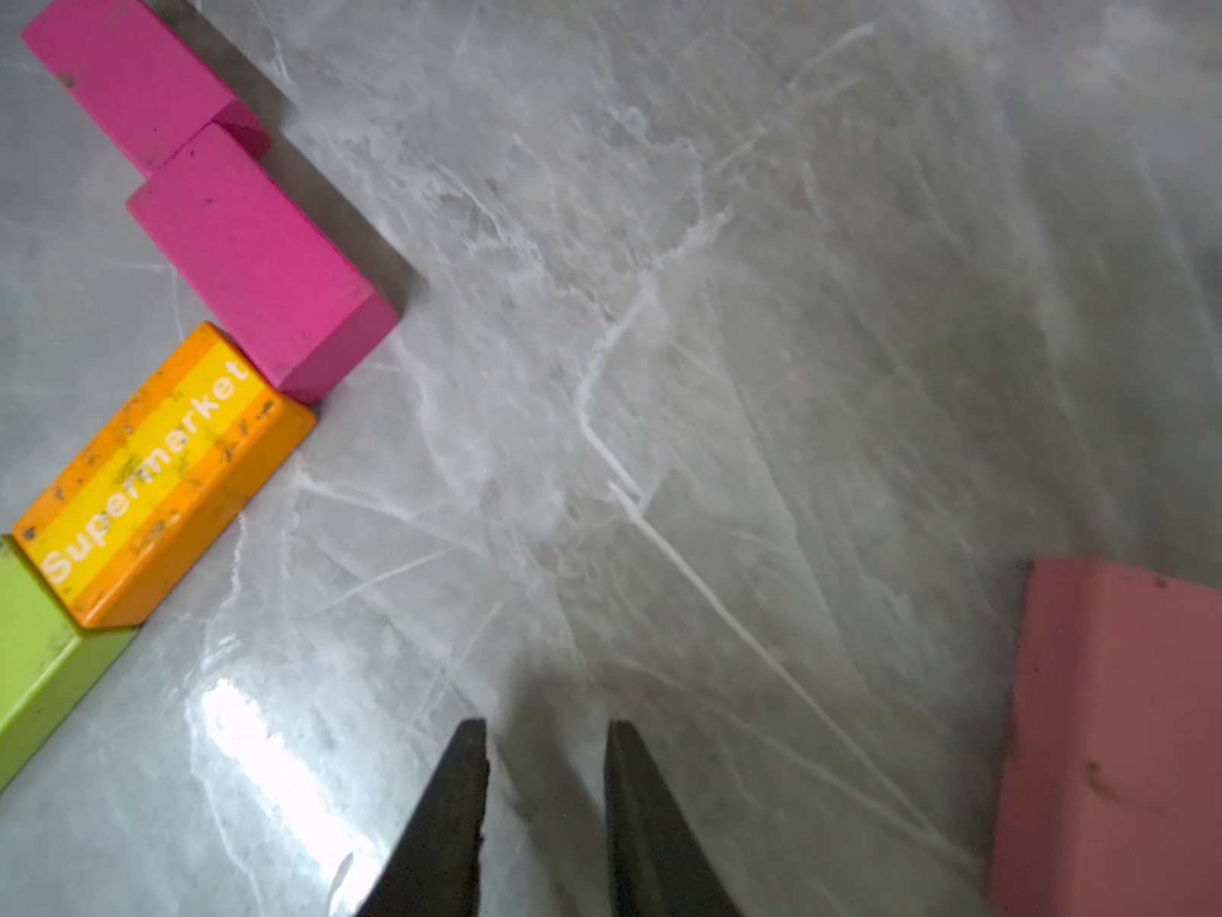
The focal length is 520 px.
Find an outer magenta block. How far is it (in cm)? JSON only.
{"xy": [149, 93], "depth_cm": 12.4}
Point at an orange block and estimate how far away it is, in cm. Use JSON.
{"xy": [200, 437], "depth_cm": 10.7}
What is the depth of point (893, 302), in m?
0.115
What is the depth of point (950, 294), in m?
0.114
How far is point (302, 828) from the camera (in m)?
0.106
